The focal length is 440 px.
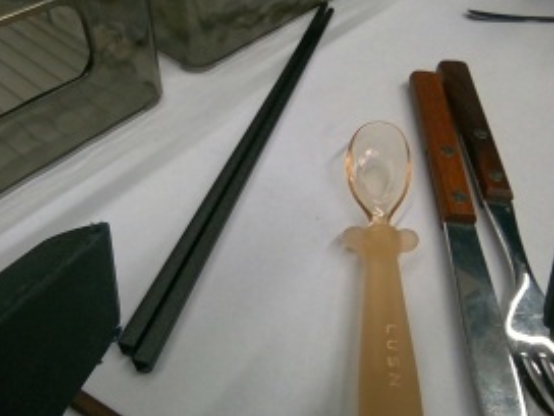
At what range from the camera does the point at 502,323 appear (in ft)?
0.486

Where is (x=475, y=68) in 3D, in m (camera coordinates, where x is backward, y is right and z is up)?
(-0.257, 0.118, 0.083)

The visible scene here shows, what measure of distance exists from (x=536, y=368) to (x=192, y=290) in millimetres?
117

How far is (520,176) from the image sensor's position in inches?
7.98

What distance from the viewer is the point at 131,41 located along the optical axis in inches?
7.12

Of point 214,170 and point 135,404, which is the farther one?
point 214,170

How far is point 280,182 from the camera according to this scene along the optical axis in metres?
0.189

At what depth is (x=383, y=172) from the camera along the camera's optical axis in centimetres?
19.8

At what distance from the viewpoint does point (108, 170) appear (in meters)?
0.186

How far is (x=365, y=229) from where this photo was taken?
0.165m

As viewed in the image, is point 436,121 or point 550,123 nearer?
point 436,121

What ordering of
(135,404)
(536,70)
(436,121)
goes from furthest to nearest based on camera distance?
(536,70)
(436,121)
(135,404)

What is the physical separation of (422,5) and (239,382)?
27.8 centimetres

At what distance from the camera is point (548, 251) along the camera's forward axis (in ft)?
0.579

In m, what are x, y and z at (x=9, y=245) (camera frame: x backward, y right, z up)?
(-0.160, -0.096, -0.014)

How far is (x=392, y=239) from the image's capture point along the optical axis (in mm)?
159

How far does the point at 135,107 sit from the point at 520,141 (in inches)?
7.41

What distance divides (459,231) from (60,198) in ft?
0.516

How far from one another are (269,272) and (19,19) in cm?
11.6

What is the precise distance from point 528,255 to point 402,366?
0.282ft

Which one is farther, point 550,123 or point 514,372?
point 550,123

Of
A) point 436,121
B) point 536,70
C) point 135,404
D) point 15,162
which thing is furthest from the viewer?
point 536,70

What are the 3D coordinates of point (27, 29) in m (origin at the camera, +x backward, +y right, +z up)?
(-0.241, -0.134, 0.096)
